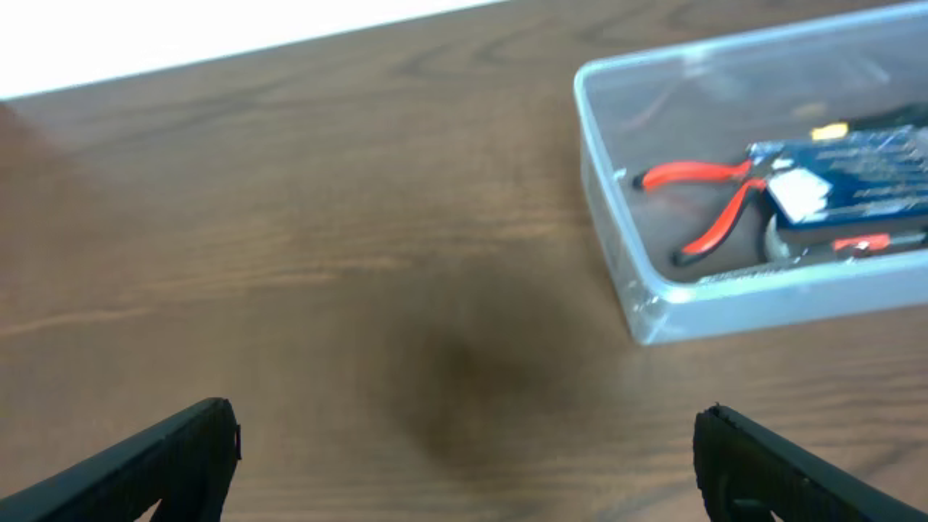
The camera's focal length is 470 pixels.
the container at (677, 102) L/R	right
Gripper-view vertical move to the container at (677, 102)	up
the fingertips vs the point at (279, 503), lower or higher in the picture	higher
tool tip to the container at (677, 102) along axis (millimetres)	297
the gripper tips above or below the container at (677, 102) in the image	below
